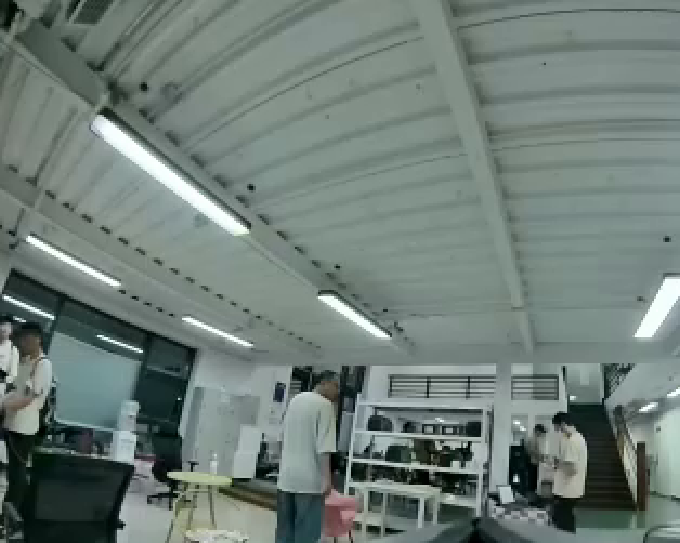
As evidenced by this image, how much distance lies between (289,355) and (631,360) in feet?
16.964

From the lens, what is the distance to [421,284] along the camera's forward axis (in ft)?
10.894

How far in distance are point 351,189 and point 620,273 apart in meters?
2.356

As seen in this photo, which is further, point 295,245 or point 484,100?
point 295,245

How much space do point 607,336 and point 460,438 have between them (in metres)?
2.366

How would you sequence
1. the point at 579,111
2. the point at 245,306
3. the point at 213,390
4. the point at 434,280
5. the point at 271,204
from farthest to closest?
the point at 213,390, the point at 245,306, the point at 434,280, the point at 271,204, the point at 579,111

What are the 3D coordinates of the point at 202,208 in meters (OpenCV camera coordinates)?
(-0.894, -0.420, 2.284)

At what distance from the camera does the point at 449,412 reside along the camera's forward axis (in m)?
3.820

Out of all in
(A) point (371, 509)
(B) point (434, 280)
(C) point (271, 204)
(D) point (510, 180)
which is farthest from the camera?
(A) point (371, 509)

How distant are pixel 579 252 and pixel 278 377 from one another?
5064 millimetres

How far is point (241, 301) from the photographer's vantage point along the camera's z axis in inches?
182.91

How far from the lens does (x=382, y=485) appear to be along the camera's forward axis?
3.293m

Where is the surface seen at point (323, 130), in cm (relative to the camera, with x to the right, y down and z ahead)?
(-12.5, -84.4, 207.6)

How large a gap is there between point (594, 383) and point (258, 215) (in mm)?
4916

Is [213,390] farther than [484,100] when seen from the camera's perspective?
Yes

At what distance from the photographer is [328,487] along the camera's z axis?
2.153m

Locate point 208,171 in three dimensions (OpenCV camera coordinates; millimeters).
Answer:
(-981, -747, 2605)

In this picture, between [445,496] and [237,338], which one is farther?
[237,338]

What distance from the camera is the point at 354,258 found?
10.496 ft

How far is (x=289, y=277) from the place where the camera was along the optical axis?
378.1 cm

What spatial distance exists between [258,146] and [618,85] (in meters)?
2.078

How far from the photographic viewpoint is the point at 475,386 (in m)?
4.193

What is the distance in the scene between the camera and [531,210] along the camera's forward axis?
2061 mm
